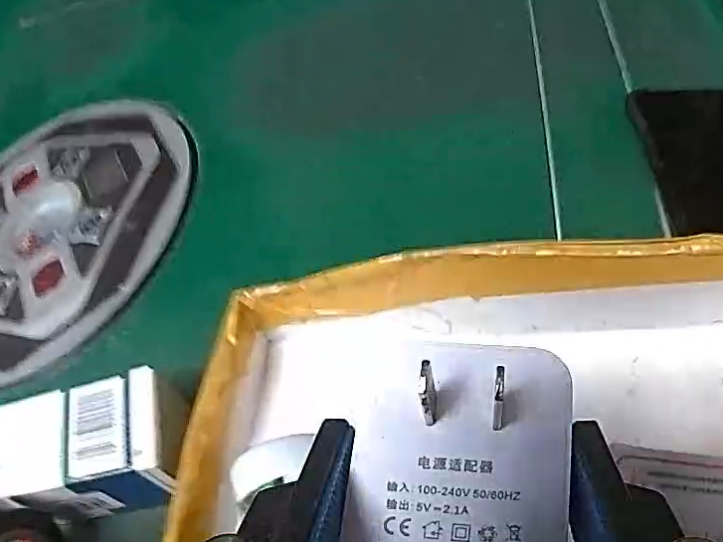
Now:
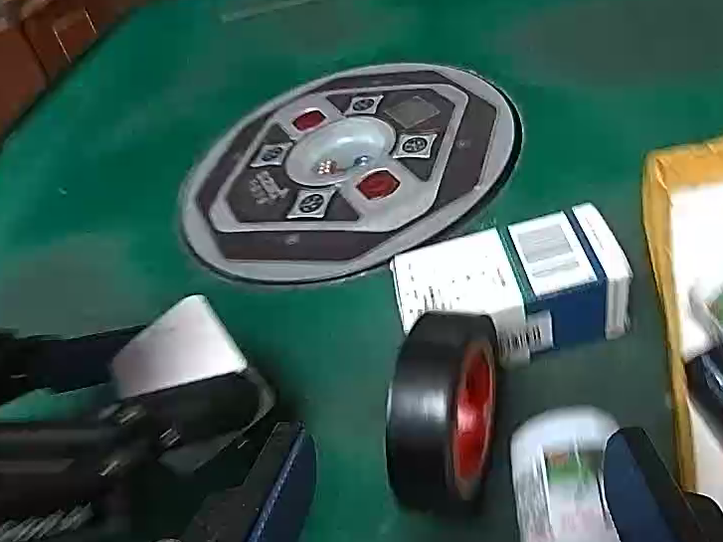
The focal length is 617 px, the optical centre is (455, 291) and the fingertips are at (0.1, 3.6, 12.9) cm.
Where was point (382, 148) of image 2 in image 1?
[67, 226]
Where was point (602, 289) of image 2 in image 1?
[133, 475]
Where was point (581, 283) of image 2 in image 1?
[111, 470]
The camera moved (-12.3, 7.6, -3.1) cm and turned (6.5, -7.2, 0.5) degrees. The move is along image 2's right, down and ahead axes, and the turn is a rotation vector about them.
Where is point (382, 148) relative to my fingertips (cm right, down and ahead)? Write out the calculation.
Same point in image 1: (67, 226)
Lens distortion: too large to triangulate
Depth ≈ 32.0 cm
Right of the camera ≈ -3.9 cm
Down from the camera ≈ -7.6 cm
Offset = (right, down, depth) - fingertips = (-3.9, -7.6, 32.0) - (0.1, 3.6, 12.9) = (-4.0, -11.2, 19.1) cm
Would the fingertips close on that exact spot? no
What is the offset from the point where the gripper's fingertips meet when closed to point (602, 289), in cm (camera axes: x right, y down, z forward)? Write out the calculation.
Same point in image 1: (133, 475)
Lens distortion: too large to triangulate
Depth ≈ 19.8 cm
Right of the camera = (x - centre x) × depth / focal length = (602 - 455) × 19.8 / 617 = 4.7 cm
Down from the camera = (y - centre y) × depth / focal length = (289 - 291) × 19.8 / 617 = -0.1 cm
Offset = (right, down, depth) - fingertips = (4.7, -0.1, 19.8) - (0.1, 3.6, 12.9) = (4.6, -3.7, 6.9) cm
Would the fingertips close on that exact spot? no
